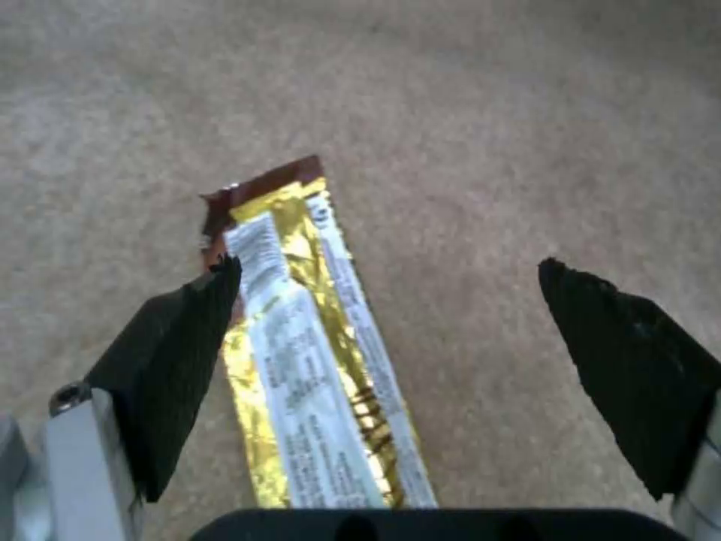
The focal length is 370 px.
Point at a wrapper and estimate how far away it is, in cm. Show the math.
Location: (316, 337)
Endpoints: (228, 376), (377, 329)
Apparent size = sqrt((377 - 228)^2 + (376 - 329)^2) = 156 px
True size ≈ 7.0 cm
Depth = focal length * true size / apparent size = 370 * 7.0 / 156 = 16.6 cm
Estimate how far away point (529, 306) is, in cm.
19.9
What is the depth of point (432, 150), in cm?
23.0
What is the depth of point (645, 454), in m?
0.08
